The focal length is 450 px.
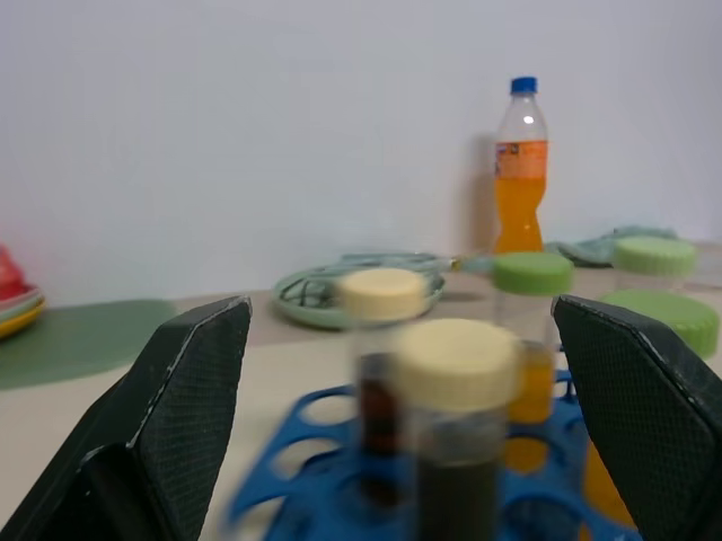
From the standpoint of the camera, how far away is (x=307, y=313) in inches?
17.94

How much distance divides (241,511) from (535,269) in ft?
0.504

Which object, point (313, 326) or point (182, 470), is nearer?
point (182, 470)

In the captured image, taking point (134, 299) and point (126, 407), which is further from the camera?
point (134, 299)

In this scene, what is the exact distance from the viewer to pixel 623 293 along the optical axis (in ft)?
0.512

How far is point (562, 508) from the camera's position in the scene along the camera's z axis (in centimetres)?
16.1

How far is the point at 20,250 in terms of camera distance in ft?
1.734

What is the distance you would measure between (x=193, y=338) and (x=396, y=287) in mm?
115

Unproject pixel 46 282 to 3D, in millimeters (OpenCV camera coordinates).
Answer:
(-387, 13, 542)

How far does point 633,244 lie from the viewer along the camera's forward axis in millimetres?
219

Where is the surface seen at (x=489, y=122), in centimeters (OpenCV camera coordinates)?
(17.3, -20.4, 60.5)

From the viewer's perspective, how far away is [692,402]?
6.1cm

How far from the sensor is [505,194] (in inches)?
21.74

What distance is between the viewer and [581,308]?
0.091m

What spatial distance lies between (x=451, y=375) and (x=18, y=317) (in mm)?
486

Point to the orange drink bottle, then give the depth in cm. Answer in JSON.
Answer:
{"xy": [519, 168], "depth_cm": 53.5}

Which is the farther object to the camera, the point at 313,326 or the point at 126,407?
the point at 313,326

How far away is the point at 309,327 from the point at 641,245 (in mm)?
319
